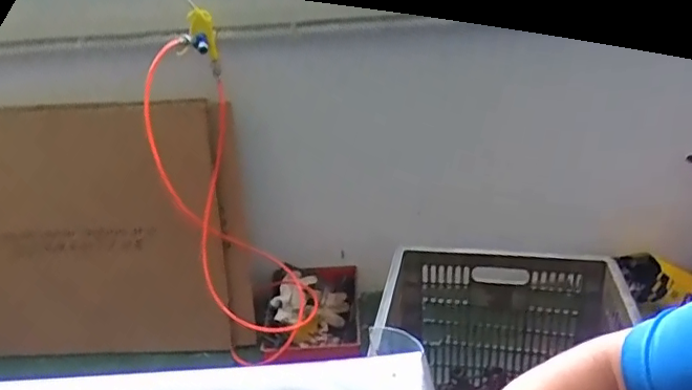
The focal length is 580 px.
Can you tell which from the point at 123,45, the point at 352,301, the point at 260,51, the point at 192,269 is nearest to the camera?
the point at 260,51

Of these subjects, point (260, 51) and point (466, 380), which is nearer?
point (260, 51)

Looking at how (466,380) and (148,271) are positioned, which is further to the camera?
(148,271)

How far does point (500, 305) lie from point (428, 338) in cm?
19.8

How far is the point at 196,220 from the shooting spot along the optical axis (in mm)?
1515

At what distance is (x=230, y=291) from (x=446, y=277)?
2.083 ft

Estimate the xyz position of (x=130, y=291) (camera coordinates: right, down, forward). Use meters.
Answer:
(-0.610, 0.275, 1.646)

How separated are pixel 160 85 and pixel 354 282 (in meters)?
0.782

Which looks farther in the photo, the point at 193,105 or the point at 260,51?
the point at 193,105

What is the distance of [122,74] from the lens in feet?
4.600

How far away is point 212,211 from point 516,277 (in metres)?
0.782

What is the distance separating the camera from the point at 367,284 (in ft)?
5.673

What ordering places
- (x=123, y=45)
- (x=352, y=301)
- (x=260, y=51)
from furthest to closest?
(x=352, y=301)
(x=123, y=45)
(x=260, y=51)

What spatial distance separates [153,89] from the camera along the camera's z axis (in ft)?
4.486

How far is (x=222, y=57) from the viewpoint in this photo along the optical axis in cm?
129.7

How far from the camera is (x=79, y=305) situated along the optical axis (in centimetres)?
167.3

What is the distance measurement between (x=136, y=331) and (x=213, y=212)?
476mm

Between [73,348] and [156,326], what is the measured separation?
272 mm

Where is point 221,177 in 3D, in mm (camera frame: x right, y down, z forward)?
(-355, -49, 1661)

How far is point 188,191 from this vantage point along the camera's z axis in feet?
4.817

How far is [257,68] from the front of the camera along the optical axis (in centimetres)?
120.8

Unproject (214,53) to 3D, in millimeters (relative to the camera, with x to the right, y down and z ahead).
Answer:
(-297, -318, 1311)

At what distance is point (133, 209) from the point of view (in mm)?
1519
